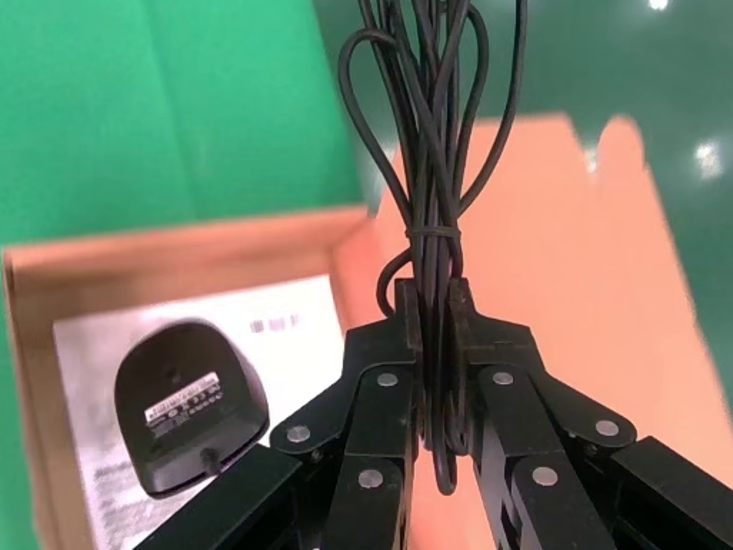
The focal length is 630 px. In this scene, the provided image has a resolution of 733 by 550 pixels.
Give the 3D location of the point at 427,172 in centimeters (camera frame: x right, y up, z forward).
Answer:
(1.4, 2.3, 14.1)

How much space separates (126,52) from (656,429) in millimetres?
383

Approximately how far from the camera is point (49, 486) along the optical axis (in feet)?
0.92

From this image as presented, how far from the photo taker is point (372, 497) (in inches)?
3.37

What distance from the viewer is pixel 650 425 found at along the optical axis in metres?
0.37

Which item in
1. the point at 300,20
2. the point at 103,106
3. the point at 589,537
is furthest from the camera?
the point at 300,20

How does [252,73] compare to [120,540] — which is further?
[252,73]

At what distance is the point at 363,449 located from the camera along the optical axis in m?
0.10

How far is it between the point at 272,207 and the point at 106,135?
0.315 ft

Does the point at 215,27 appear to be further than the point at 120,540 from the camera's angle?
Yes

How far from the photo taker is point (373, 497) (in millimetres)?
86

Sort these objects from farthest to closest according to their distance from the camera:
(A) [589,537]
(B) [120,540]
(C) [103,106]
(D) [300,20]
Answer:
(D) [300,20] > (C) [103,106] > (B) [120,540] > (A) [589,537]

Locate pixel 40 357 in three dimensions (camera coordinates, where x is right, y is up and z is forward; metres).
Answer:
(-0.150, -0.038, 0.292)

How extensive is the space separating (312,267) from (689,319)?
254 millimetres

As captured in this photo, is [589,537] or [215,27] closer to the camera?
[589,537]

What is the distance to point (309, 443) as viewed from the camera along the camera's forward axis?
100mm

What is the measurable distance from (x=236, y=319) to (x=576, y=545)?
10.90 inches

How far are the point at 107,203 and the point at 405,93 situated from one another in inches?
9.38

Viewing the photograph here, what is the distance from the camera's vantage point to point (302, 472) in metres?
0.10

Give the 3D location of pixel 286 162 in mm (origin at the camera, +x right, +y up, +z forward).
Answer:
(-48, 69, 386)

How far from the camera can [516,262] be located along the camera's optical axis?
1.156 ft

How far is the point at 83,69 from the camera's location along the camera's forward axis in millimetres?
348

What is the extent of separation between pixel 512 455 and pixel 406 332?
47 millimetres
